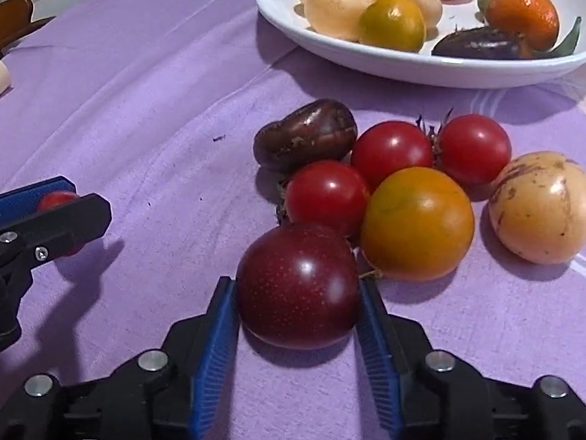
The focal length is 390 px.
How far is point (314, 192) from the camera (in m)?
0.14
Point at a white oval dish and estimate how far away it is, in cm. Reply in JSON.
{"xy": [432, 65], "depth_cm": 16.2}
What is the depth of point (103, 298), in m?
0.15
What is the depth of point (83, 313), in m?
0.14
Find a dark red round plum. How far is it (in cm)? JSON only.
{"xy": [298, 286], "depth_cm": 10.8}
